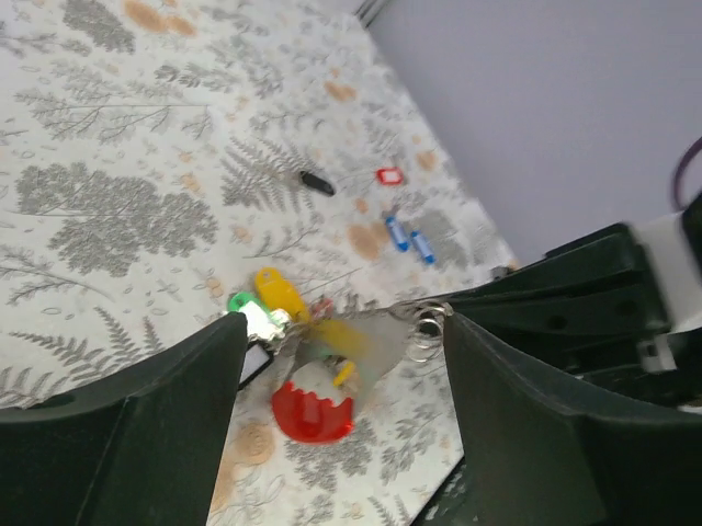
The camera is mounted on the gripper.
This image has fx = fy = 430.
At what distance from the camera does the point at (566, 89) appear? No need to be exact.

I'd estimate 70 centimetres.

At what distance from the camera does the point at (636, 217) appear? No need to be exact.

I'd estimate 68 centimetres.

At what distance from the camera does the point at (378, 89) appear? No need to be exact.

I'd estimate 72 centimetres.

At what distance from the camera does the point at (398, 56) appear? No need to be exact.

I'd estimate 86 centimetres.

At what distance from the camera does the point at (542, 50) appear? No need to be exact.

I'd estimate 71 centimetres.

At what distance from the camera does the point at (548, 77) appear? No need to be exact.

I'd estimate 71 centimetres.

